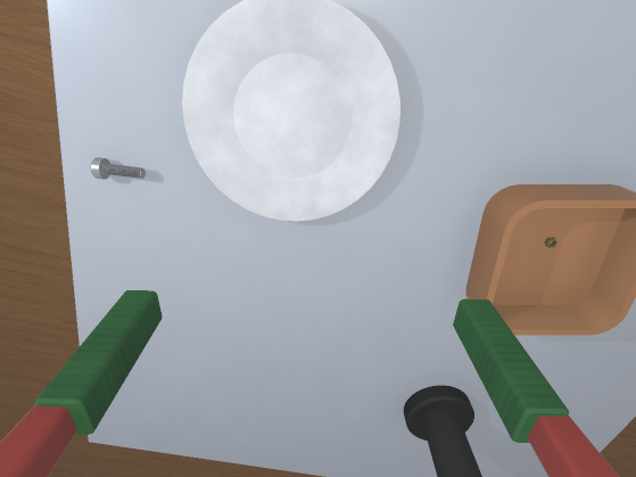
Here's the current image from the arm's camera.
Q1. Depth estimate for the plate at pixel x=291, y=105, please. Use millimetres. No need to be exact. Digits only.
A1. 295

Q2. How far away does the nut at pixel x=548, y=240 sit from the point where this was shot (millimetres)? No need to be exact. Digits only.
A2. 347

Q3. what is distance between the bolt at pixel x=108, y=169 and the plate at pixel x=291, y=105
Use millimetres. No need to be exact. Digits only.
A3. 176

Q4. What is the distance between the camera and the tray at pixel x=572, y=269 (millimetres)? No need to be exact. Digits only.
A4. 368

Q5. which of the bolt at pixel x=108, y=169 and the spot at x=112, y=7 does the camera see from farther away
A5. bolt at pixel x=108, y=169

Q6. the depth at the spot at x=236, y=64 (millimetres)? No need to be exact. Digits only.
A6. 277

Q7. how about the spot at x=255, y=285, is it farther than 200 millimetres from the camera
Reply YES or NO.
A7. YES

